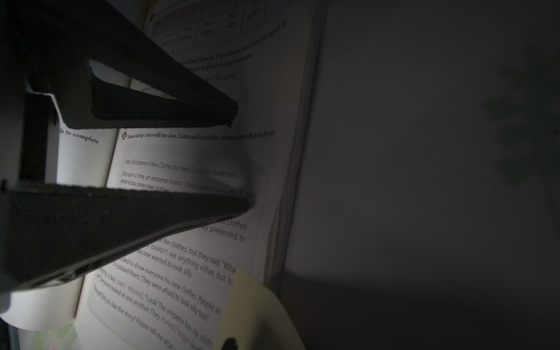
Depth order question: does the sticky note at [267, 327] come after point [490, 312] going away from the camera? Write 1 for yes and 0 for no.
1
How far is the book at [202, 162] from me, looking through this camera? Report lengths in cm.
14.2 centimetres
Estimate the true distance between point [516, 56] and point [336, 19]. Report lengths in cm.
6.4 centimetres
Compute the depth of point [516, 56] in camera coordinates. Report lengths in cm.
8.4 centimetres
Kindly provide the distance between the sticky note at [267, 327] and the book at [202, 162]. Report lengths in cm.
8.3 centimetres
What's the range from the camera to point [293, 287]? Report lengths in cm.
10.2 centimetres
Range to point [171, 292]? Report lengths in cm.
13.2 centimetres
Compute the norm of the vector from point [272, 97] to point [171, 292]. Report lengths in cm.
10.5 centimetres
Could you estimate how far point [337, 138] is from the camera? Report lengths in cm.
10.7 centimetres
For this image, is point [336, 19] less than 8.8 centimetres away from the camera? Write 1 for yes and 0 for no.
0
